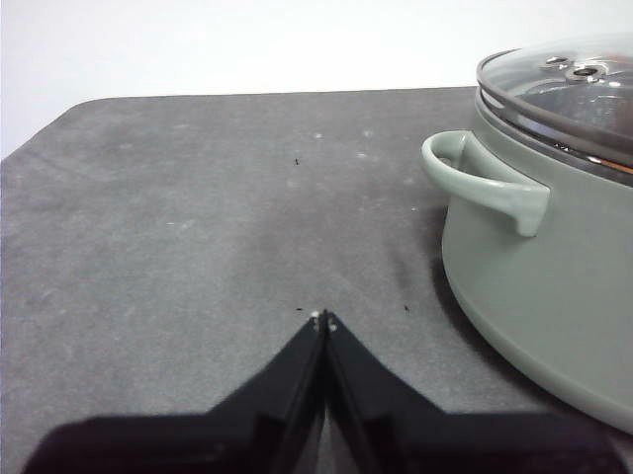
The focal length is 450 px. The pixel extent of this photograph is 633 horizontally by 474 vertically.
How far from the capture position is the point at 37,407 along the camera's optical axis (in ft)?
0.793

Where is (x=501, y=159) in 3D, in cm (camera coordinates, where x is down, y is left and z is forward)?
(-3.7, -8.3, 21.1)

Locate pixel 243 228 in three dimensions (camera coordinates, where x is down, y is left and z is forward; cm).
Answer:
(-0.8, 6.9, 38.9)

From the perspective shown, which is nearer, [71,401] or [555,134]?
[555,134]

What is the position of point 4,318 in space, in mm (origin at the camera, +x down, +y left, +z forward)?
(54, 212, 299)

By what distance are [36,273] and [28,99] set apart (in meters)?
0.514

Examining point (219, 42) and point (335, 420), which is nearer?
point (335, 420)

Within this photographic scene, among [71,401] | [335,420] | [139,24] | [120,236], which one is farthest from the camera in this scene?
[139,24]

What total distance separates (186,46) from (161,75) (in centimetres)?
6.2

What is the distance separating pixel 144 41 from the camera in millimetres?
691

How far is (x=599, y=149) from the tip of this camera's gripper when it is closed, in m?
0.123

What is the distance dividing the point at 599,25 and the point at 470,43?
209 mm

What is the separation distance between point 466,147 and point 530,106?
0.051m

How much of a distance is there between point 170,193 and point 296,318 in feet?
0.739

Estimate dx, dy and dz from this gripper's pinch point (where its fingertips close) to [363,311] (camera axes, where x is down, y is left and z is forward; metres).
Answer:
(0.023, -0.026, 0.166)

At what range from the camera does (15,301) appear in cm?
31.4

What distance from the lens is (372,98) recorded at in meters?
0.701

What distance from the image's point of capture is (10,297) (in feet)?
1.039

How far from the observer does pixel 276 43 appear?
0.707m

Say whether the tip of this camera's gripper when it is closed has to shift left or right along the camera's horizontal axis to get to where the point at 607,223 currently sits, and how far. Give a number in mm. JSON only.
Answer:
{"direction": "right", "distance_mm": 108}

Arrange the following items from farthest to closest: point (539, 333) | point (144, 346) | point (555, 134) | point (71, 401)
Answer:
point (144, 346), point (71, 401), point (539, 333), point (555, 134)

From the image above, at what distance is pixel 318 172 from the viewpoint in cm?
48.3

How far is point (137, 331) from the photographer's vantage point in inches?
11.32

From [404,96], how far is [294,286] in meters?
0.480

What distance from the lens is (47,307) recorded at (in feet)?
1.010

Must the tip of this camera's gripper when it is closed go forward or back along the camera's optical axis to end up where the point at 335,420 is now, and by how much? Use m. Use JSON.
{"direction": "back", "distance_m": 0.029}

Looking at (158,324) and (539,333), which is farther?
(158,324)
